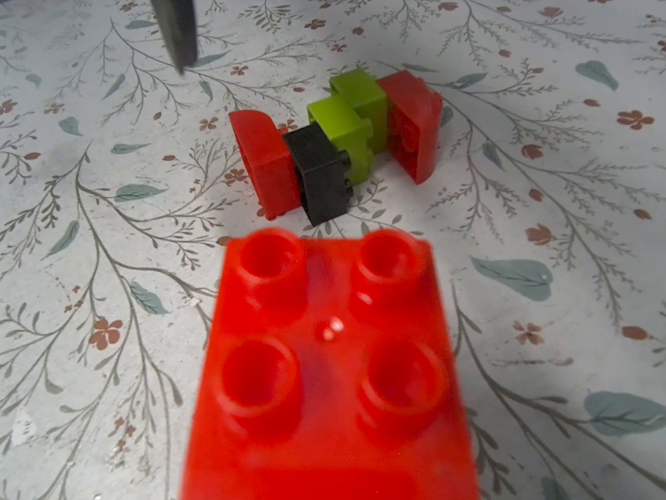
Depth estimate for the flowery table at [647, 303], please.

Around 15.9 cm.

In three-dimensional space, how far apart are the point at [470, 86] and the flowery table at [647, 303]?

Around 16.1 cm.

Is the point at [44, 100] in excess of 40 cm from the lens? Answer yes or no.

No.

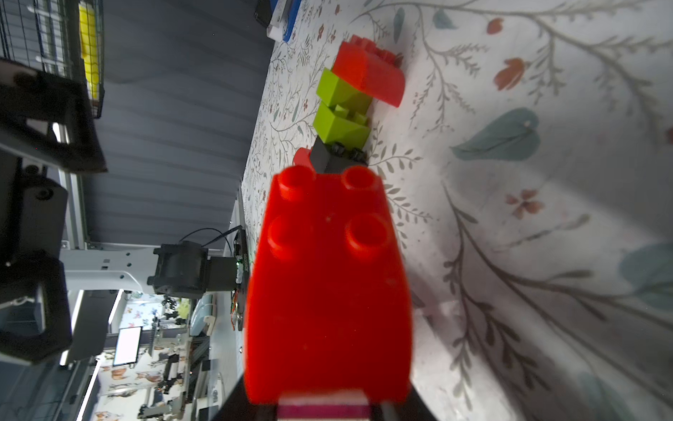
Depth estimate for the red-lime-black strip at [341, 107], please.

Around 16.3 cm.

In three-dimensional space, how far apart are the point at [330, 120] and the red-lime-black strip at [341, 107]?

Around 1.1 cm.

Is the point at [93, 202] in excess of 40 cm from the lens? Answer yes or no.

Yes.

